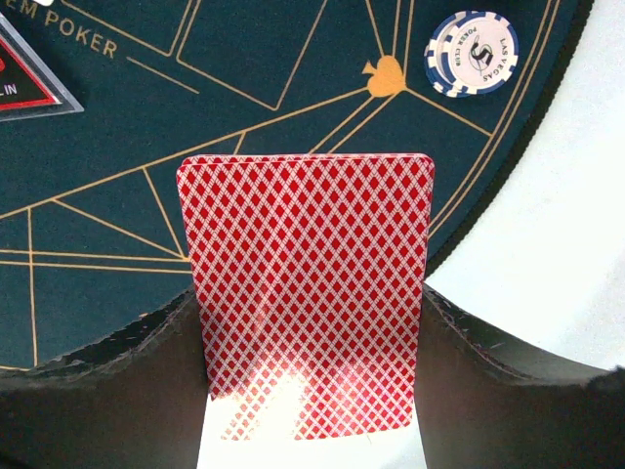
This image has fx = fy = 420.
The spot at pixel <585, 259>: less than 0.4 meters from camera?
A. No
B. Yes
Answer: B
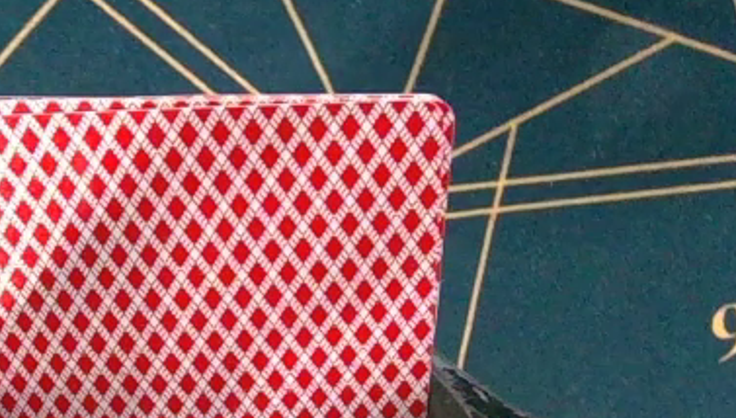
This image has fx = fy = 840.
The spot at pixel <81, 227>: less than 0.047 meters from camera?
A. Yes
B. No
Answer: B
